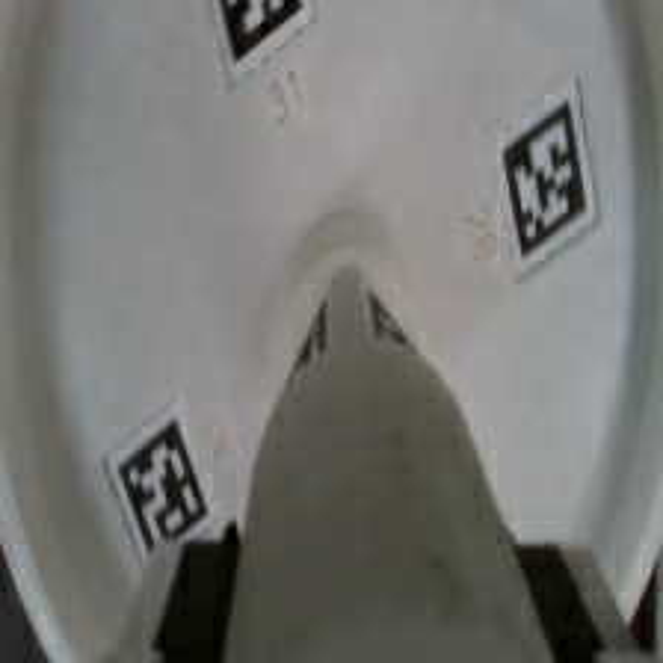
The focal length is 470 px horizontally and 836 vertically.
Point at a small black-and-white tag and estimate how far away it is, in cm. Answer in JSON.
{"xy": [155, 480], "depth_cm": 14.5}
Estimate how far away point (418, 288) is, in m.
0.139
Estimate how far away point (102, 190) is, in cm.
13.0
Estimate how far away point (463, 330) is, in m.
0.141
